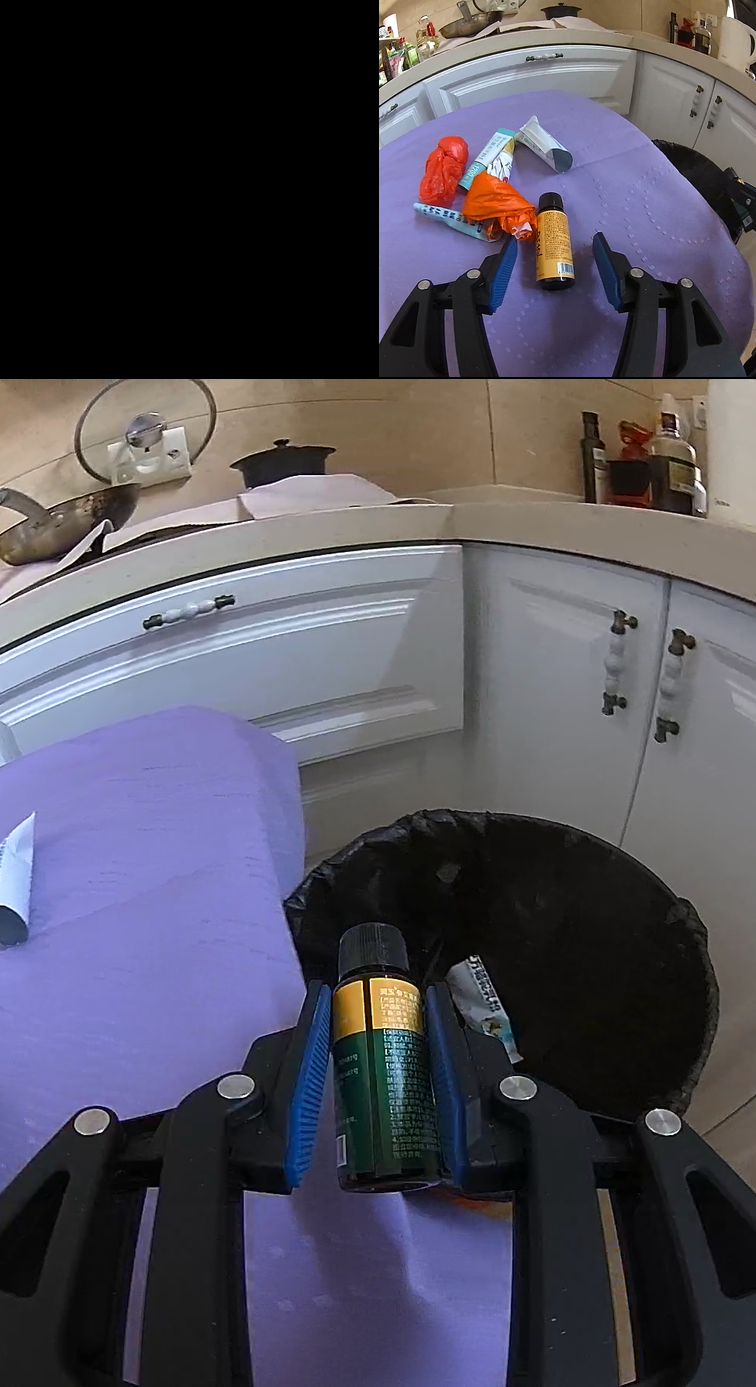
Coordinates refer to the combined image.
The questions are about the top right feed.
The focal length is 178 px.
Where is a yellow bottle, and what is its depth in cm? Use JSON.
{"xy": [553, 243], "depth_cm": 10.7}
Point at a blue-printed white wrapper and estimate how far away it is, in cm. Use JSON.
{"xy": [450, 220], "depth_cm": 12.7}
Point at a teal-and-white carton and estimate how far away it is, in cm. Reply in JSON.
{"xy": [488, 158], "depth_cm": 17.2}
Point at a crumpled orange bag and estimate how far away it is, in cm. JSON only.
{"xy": [499, 206], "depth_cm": 11.3}
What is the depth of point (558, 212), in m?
0.123
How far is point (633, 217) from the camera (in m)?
0.136
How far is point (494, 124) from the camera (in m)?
0.260
